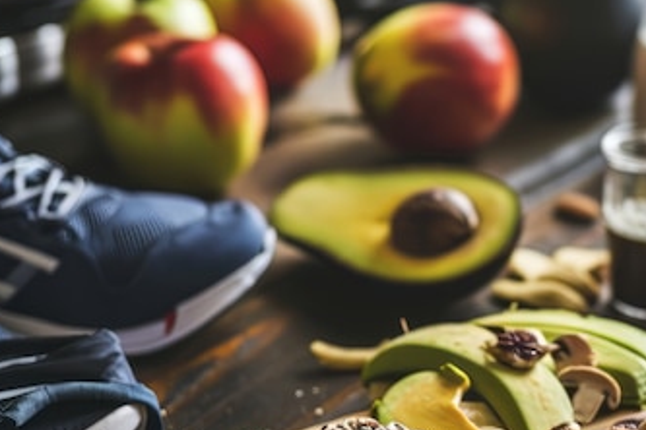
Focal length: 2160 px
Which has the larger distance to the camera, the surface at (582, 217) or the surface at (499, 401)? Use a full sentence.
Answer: Of the surface at (582, 217) and the surface at (499, 401), the one farther from the camera is the surface at (582, 217).
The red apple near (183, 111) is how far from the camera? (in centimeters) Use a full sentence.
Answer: The camera is separated from the red apple near (183, 111) by 103.3 centimetres.
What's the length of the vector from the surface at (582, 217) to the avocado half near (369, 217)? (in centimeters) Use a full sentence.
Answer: The distance separating the surface at (582, 217) and the avocado half near (369, 217) is roughly 12.5 centimetres.
